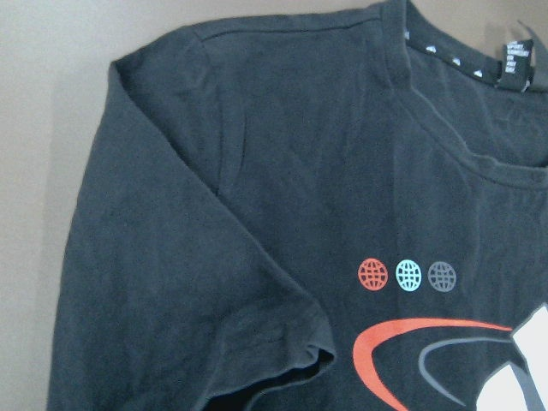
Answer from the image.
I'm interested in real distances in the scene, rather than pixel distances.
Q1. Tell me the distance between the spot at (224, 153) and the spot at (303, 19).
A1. 124 mm

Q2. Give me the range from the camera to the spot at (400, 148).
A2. 287 mm

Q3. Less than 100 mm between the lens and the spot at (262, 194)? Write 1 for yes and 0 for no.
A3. 0

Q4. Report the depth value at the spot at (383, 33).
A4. 304 mm

